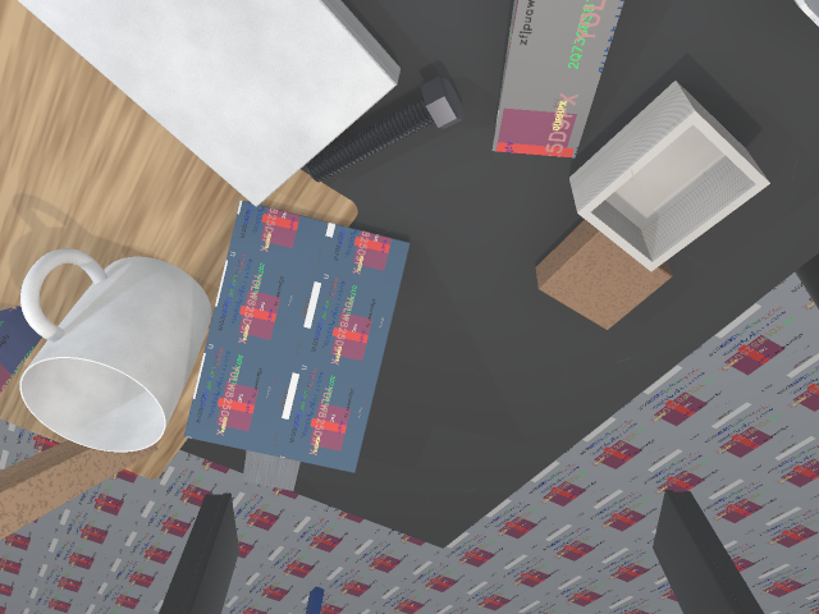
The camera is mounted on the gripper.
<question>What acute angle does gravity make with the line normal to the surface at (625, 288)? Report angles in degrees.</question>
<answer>0</answer>
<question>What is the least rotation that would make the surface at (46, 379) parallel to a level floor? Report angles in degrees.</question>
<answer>90</answer>
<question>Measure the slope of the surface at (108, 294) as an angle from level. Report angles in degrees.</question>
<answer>88</answer>
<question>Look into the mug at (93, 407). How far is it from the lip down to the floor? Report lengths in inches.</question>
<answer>4</answer>
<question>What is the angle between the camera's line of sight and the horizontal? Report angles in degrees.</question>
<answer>50</answer>
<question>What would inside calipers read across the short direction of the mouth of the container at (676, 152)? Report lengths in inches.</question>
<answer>2</answer>
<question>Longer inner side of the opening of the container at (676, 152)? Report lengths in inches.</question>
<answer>3</answer>
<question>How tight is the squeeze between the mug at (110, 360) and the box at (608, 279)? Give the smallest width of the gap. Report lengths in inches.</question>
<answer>10</answer>
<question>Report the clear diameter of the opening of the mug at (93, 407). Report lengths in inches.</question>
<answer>4</answer>
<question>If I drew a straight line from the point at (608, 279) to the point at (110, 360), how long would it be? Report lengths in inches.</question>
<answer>13</answer>
